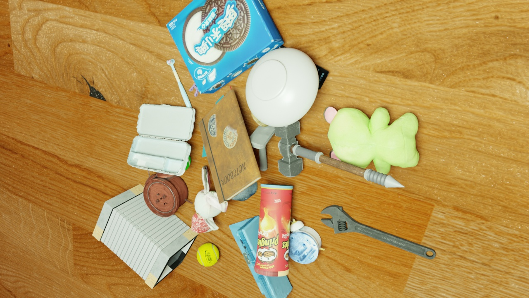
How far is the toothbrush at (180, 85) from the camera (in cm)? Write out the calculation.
Opposite edges: (169, 59), (191, 107)
True span across the line of sight ≈ 14.1 cm
Span in the image = √((191 - 169)² + (107 - 59)²) = 53 px
Focal length ≈ 380 px
Distance from the camera = focal length · true span / span in the image = 380 · 14.1 / 53 = 101.1 cm
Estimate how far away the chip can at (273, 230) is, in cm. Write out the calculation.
Opposite edges: (276, 184), (271, 276)
True span across the line of sight ≈ 22.5 cm
Span in the image = √((276 - 271)² + (276 - 184)²) = 92 px
Distance from the camera = focal length · true span / span in the image = 380 · 22.5 / 92 = 92.9 cm
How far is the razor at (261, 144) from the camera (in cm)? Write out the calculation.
Opposite edges: (269, 126), (261, 170)
True span across the line of sight ≈ 11.3 cm
Span in the image = √((269 - 261)² + (170 - 126)²) = 45 px
Distance from the camera = focal length · true span / span in the image = 380 · 11.3 / 45 = 95.4 cm
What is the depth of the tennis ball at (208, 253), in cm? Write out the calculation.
Opposite edges: (207, 242), (207, 266)
True span across the line of sight ≈ 7.0 cm
Span in the image = 266 - 242 = 24 px
Distance from the camera = focal length · true span / span in the image = 380 · 7.0 / 24 = 110.8 cm
